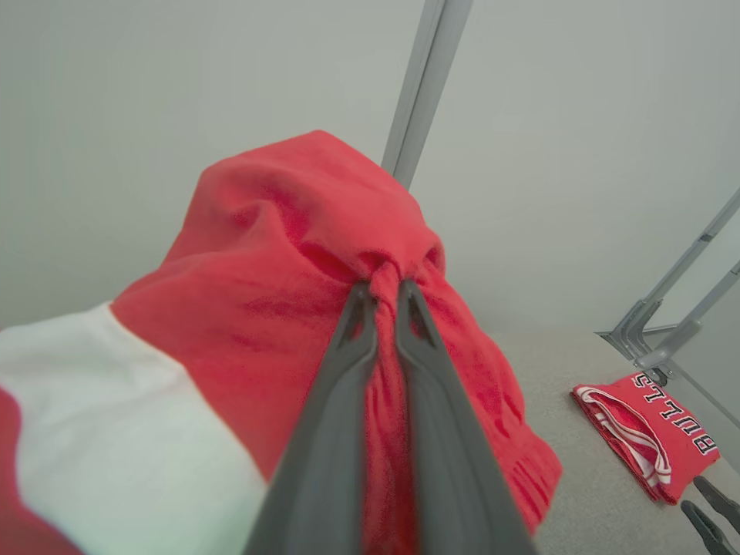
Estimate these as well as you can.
Query: Where along the depth axis is the spot at <48, 206>, counting from the camera?
A: 14.4cm B: 27.7cm C: 53.2cm
Result: C
Query: Where along the depth axis is the spot at <663, 399>, counting from the camera?
A: 59.5cm B: 124.5cm C: 28.5cm
Result: A
Query: Where along the depth axis is the spot at <702, 302>, counting from the camera?
A: 69.4cm B: 175.2cm C: 110.3cm D: 278.4cm
Result: C
Query: Where along the depth axis is the spot at <193, 85>, counting from the camera?
A: 49.1cm B: 99.5cm
Result: A
Query: Where along the depth axis is the spot at <613, 203>, counting from the camera?
A: 44.9cm B: 88.1cm
Result: B
Query: Where along the depth axis is the spot at <389, 111>, counting from the camera?
A: 31.4cm B: 16.7cm C: 58.9cm
Result: C
Query: What depth does the camera see the spot at <55, 240> at?
A: 26.9cm B: 56.5cm
Result: B
